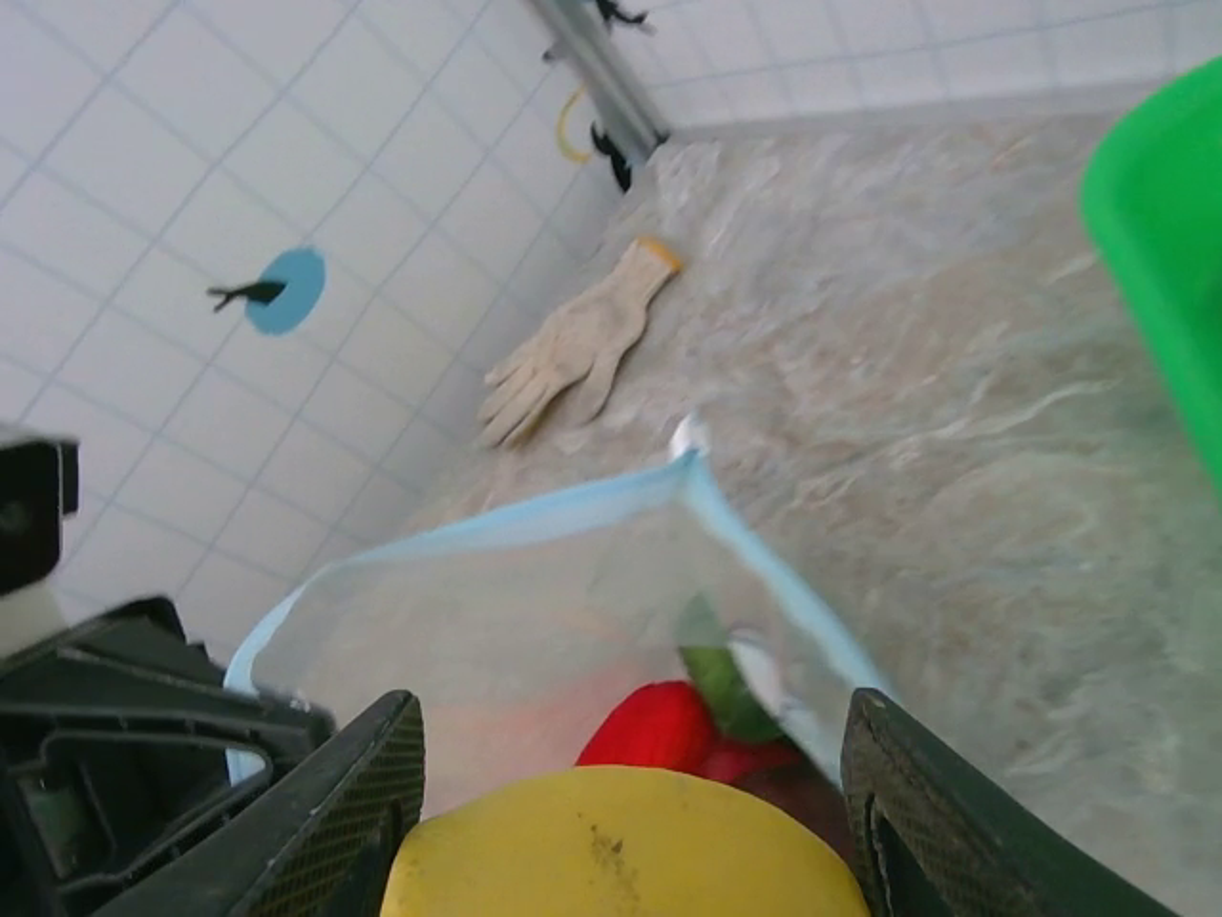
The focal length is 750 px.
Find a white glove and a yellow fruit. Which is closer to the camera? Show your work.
White glove: at (583, 342), depth ≈ 65.9 cm
Yellow fruit: at (583, 841), depth ≈ 8.0 cm
Comparison: 8.0 < 65.9
Answer: yellow fruit
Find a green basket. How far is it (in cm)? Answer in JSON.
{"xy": [1152, 186], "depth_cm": 34.3}
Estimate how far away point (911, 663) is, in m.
0.373
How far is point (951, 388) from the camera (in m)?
0.437
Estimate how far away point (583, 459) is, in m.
0.601
